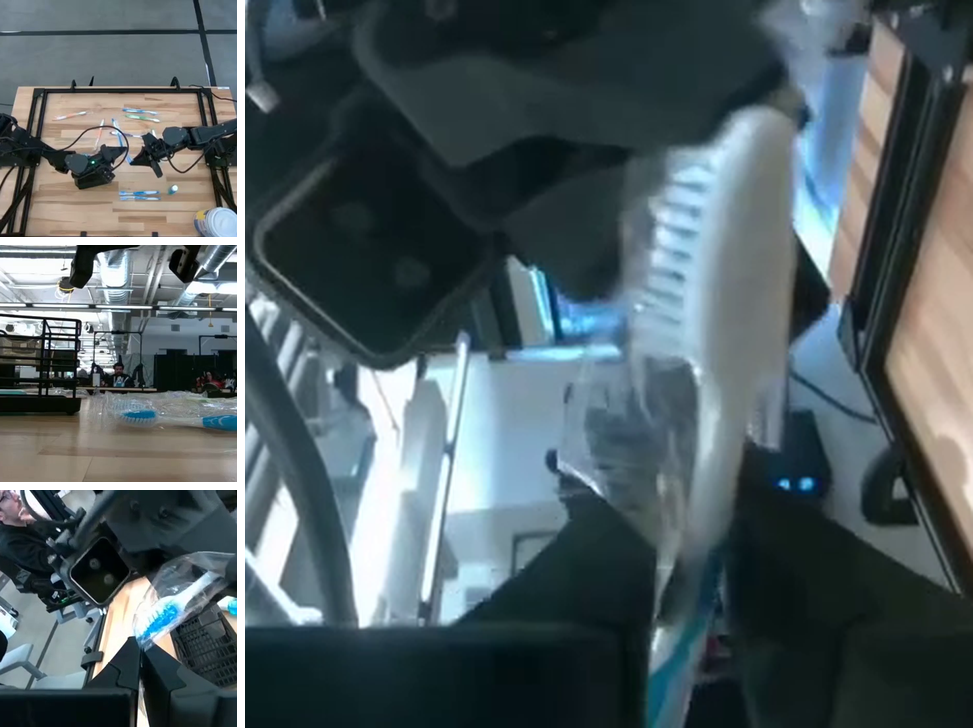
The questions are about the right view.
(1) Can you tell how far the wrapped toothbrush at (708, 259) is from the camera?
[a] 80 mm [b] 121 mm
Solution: [a] 80 mm
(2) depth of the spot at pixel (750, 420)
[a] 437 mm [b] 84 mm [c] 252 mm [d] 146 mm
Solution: [b] 84 mm
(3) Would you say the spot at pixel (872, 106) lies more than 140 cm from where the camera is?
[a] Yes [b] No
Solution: [b] No
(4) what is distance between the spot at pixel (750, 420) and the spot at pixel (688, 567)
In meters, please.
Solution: 0.020 m
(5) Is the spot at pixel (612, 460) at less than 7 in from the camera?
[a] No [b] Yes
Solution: [b] Yes
